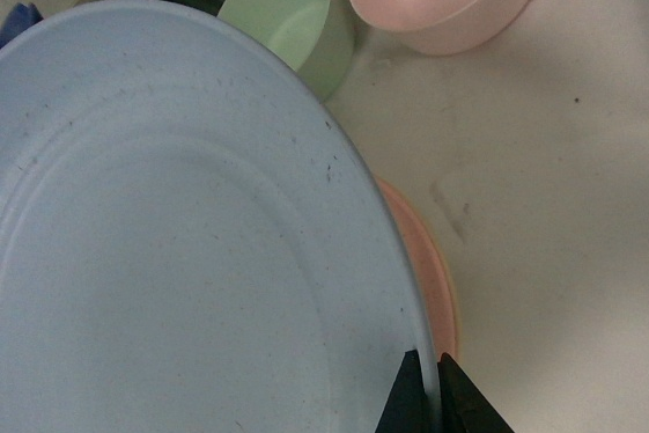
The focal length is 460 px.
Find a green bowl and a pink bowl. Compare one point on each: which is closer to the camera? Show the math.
Green bowl: pixel (296, 15), depth ≈ 34.9 cm
Pink bowl: pixel (456, 27), depth ≈ 25.2 cm
Depths: 25.2 < 34.9
Closer: pink bowl
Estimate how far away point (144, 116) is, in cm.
14.3
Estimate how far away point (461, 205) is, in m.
0.263
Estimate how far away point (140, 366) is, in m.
0.142
